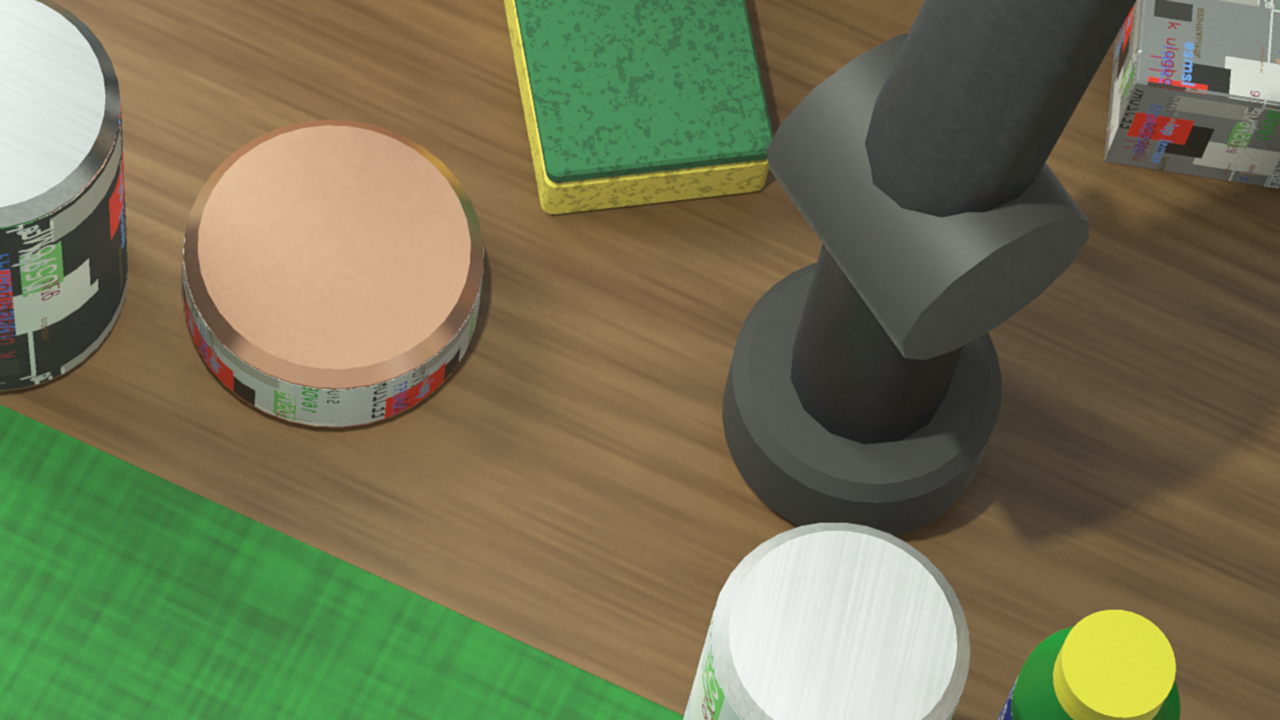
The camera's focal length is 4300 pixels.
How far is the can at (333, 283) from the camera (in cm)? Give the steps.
True size ~ 8.8 cm
Opposite edges: (333, 120), (333, 427)
Apparent size = 427 - 120 = 307 px
Distance = focal length * true size / apparent size = 4300 * 8.8 / 307 = 123.3 cm
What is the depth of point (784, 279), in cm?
122.7
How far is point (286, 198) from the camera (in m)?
1.22
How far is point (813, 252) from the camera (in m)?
1.27
